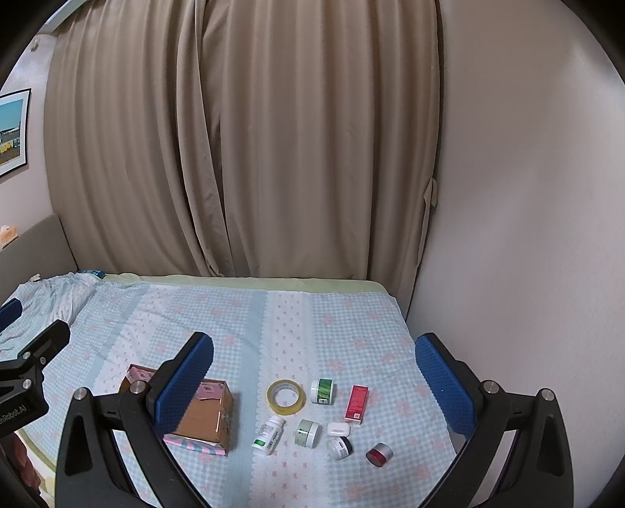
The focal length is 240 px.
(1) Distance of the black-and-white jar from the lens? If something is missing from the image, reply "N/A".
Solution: Around 428 mm
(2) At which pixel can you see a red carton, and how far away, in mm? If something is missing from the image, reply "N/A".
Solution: (x=356, y=403), 540 mm
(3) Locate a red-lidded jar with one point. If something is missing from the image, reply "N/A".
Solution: (x=379, y=454)
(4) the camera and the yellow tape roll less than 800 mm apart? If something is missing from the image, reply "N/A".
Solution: Yes
